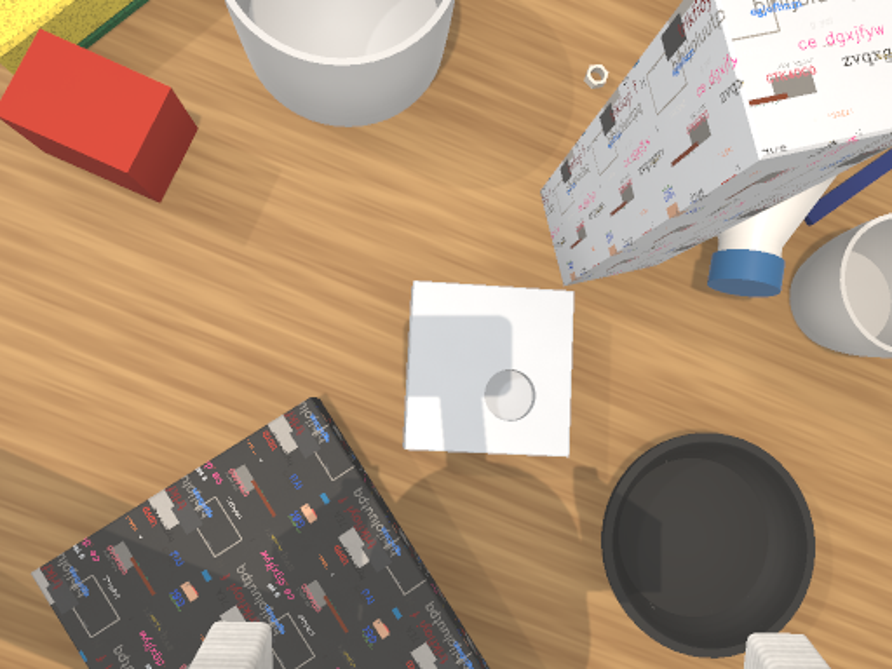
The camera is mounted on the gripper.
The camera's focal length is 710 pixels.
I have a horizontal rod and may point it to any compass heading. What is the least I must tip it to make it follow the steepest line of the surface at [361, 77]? 90°.
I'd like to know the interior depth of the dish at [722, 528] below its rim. 17 mm.
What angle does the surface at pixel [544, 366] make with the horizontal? 0°.
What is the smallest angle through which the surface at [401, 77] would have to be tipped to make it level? 89°.
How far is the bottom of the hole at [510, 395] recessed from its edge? 7 mm.
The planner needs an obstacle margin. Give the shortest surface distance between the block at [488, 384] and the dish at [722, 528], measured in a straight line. 27 mm.
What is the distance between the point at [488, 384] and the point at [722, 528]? 131 mm.
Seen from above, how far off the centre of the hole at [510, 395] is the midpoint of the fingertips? 56 mm.
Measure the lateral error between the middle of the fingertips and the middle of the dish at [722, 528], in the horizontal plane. 126 mm.
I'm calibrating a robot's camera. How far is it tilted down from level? 82°.
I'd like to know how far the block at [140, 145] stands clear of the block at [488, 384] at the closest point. 120 mm.
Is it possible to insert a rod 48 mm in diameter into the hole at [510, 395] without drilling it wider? No.
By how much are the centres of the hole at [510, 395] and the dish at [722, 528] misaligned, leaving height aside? 111 mm.
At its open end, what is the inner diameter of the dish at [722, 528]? 89 mm.
